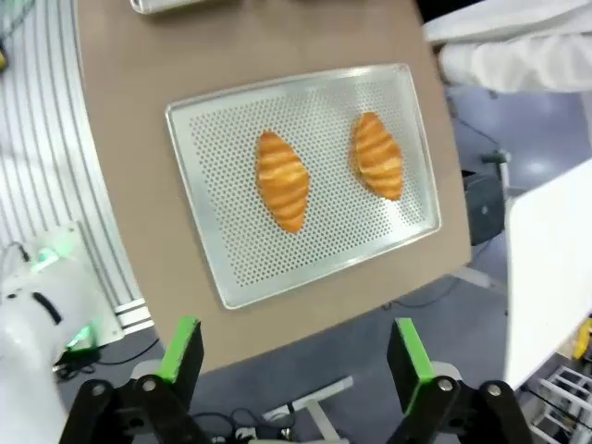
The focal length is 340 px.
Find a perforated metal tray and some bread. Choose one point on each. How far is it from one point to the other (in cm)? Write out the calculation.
Perforated metal tray: at (257, 261), depth ≈ 49.5 cm
Bread: at (282, 175), depth ≈ 44.3 cm
Offset across the image ≈ 12.6 cm
Depth offset = 49.5 - 44.3 = 5.2 cm
Distance = √(offset across the image² + depth offset²) = √(12.6² + 5.2²) = 13.6 cm
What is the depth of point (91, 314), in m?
0.516
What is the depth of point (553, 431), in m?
2.252
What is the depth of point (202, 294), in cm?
47.9
